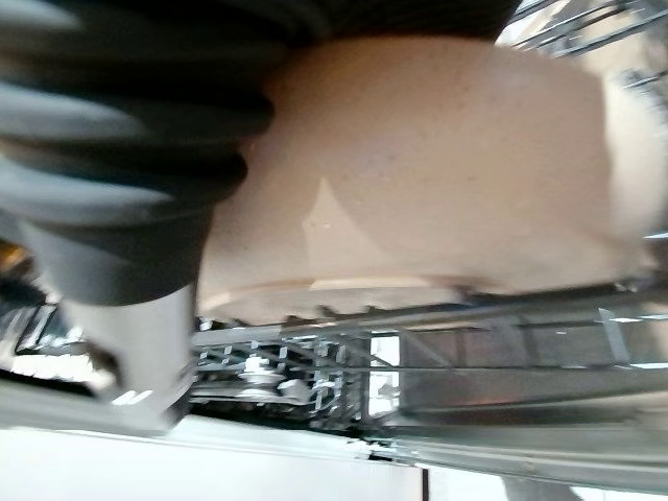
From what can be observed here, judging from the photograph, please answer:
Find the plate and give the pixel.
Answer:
(438, 168)

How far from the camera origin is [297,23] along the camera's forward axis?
3.05 inches

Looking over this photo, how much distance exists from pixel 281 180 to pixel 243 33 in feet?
0.107

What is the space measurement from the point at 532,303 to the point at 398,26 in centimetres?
8.2

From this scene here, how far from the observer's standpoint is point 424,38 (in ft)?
0.268

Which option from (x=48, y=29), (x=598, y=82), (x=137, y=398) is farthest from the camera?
(x=137, y=398)

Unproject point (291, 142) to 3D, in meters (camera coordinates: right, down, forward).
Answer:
(-0.007, -0.031, 0.083)

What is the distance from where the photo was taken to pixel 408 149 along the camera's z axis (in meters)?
0.094

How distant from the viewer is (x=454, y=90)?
0.289ft

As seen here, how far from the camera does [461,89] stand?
88 millimetres

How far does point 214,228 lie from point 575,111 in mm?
108

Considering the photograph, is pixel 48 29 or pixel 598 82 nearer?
pixel 48 29

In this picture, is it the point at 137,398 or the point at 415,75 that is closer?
the point at 415,75

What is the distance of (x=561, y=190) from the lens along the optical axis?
99mm

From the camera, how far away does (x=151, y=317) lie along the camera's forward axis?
9.3cm

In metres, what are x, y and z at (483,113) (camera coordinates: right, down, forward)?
(0.045, -0.042, 0.091)

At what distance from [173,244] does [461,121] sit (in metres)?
0.082

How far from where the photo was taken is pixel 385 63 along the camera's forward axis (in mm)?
79
